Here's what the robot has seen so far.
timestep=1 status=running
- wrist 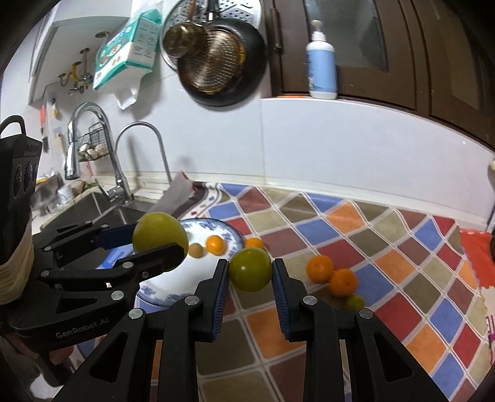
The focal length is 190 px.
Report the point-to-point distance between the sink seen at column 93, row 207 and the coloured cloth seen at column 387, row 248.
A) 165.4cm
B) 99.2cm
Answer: B
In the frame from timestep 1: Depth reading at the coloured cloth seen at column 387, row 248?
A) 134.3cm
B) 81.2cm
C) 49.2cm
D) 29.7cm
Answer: D
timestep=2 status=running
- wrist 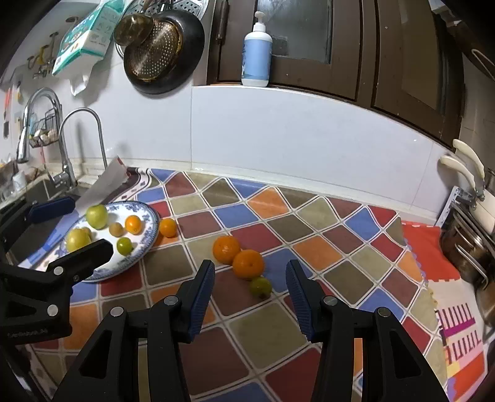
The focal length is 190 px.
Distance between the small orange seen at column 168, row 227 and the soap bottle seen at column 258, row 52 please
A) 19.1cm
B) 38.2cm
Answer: B
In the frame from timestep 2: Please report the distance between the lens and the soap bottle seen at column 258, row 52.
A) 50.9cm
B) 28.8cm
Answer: B
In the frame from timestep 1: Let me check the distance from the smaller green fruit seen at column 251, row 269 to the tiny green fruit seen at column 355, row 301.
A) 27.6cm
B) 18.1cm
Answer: B
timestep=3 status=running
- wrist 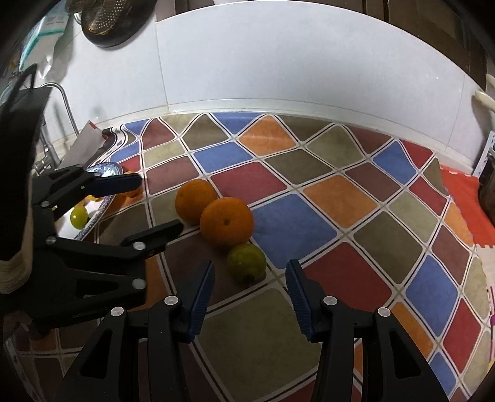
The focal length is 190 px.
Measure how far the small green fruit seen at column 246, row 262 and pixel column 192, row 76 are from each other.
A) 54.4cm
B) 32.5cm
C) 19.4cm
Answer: B
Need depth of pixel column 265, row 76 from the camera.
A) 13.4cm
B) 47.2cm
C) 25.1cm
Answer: C
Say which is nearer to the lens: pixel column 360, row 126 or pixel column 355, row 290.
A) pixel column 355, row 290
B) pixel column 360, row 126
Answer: A
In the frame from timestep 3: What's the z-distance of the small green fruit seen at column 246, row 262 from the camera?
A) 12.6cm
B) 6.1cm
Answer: A
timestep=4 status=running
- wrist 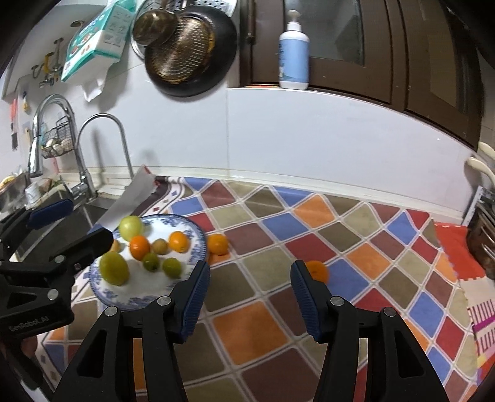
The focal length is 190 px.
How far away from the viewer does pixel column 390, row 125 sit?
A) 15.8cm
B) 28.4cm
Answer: B
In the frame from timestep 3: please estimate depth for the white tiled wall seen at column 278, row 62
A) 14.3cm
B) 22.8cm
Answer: B
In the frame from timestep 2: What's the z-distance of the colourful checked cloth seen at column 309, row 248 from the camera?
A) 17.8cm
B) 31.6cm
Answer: B
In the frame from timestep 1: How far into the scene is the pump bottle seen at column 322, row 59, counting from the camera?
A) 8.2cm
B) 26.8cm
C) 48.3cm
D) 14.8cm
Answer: B
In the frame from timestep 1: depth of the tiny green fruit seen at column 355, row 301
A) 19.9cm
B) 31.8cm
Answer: A
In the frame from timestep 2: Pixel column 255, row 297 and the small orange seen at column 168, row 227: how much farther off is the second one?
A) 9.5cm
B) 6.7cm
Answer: B
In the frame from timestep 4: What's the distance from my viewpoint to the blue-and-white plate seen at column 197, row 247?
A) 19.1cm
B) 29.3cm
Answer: B
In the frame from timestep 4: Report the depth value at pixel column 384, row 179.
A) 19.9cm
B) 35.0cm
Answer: B
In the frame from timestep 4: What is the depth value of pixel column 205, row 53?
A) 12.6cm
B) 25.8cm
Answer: B
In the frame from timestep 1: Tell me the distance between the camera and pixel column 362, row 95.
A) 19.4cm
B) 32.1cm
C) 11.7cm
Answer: B
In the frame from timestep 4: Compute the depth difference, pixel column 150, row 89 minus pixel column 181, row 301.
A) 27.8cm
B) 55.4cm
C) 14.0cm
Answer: A
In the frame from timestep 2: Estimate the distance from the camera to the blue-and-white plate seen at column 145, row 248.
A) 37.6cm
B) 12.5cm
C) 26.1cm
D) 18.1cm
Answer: C
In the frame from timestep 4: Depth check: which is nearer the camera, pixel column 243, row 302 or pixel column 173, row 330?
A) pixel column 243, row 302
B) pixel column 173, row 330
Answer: B
